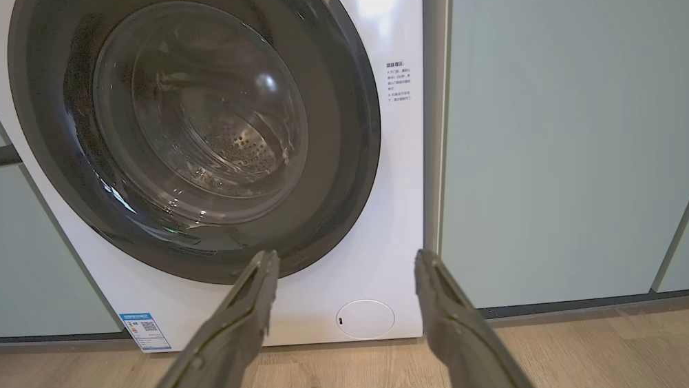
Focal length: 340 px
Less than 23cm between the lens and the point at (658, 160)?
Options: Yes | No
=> No
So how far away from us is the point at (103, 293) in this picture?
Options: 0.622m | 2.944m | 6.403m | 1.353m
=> 0.622m
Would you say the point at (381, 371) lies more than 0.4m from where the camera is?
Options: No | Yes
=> Yes
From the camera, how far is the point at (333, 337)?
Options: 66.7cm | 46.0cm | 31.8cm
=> 66.7cm
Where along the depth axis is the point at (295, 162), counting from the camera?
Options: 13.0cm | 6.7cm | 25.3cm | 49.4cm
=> 49.4cm
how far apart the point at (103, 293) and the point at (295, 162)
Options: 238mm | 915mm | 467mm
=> 467mm
